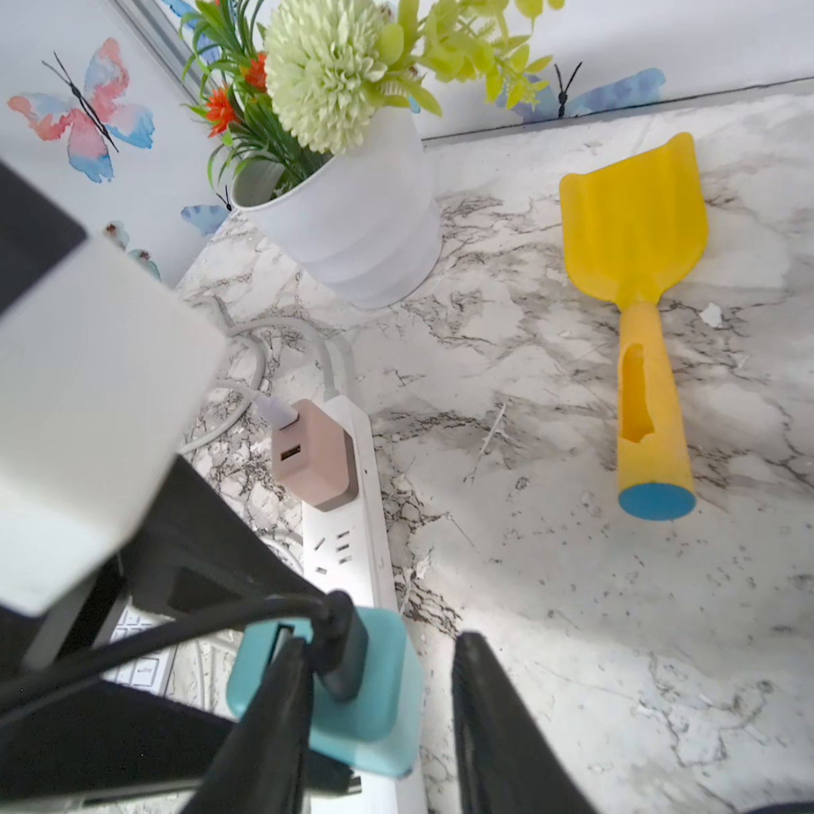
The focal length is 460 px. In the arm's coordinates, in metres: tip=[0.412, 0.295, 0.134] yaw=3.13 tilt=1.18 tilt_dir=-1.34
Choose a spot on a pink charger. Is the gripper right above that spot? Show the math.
Pink charger: pixel (311, 452)
Spot straight below the gripper: (373, 664)
Gap right in the image: about -0.067 m
Gap up in the image: about 0.100 m
Image right, in the arm's axes = (cos(yaw), sin(yaw)) = (cos(3.13), sin(3.13)) = (-1.000, 0.012)
Image up, in the arm's axes = (-sin(yaw), cos(yaw)) = (-0.012, -1.000)
Move = gap right * image right + gap up * image up = -0.067 * (-1.000, 0.012) + 0.100 * (-0.012, -1.000) = (0.066, -0.101) m
Goal = tip + move = (0.412, 0.295) + (0.066, -0.101) = (0.478, 0.194) m
Distance to move = sqrt(0.066^2 + (-0.101)^2) = 0.121 m
Lined up (within 0.02 m)? 0.121 >= 0.02, so no
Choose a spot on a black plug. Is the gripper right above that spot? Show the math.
Black plug: pixel (343, 650)
Spot straight below the gripper: (373, 664)
Gap right in the image: about -0.004 m
Gap up in the image: about 0.003 m
Image right, in the arm's axes = (cos(yaw), sin(yaw)) = (cos(3.13), sin(3.13)) = (-1.000, 0.012)
Image up, in the arm's axes = (-sin(yaw), cos(yaw)) = (-0.012, -1.000)
Move = gap right * image right + gap up * image up = -0.004 * (-1.000, 0.012) + 0.003 * (-0.012, -1.000) = (0.004, -0.003) m
Goal = tip + move = (0.412, 0.295) + (0.004, -0.003) = (0.416, 0.292) m
Distance to move = sqrt(0.004^2 + (-0.003)^2) = 0.005 m
Lined up (within 0.02 m)? 0.005 < 0.02, so yes
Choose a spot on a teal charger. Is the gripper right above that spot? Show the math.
Teal charger: pixel (370, 699)
Spot straight below the gripper: (373, 664)
Gap right in the image: about -0.005 m
Gap up in the image: about -0.004 m
Image right, in the arm's axes = (cos(yaw), sin(yaw)) = (cos(3.13), sin(3.13)) = (-1.000, 0.012)
Image up, in the arm's axes = (-sin(yaw), cos(yaw)) = (-0.012, -1.000)
Move = gap right * image right + gap up * image up = -0.005 * (-1.000, 0.012) + (-0.004) * (-0.012, -1.000) = (0.005, 0.004) m
Goal = tip + move = (0.412, 0.295) + (0.005, 0.004) = (0.417, 0.299) m
Distance to move = sqrt(0.005^2 + 0.004^2) = 0.006 m
Lined up (within 0.02 m)? 0.006 < 0.02, so yes
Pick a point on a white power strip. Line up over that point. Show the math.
White power strip: pixel (343, 536)
Spot straight below the gripper: (373, 664)
Gap right in the image: about -0.075 m
Gap up in the image: about 0.078 m
Image right, in the arm's axes = (cos(yaw), sin(yaw)) = (cos(3.13), sin(3.13)) = (-1.000, 0.012)
Image up, in the arm's axes = (-sin(yaw), cos(yaw)) = (-0.012, -1.000)
Move = gap right * image right + gap up * image up = -0.075 * (-1.000, 0.012) + 0.078 * (-0.012, -1.000) = (0.074, -0.079) m
Goal = tip + move = (0.412, 0.295) + (0.074, -0.079) = (0.486, 0.216) m
Distance to move = sqrt(0.074^2 + (-0.079)^2) = 0.108 m
Already lined up (within 0.02 m)? 0.108 >= 0.02, so no
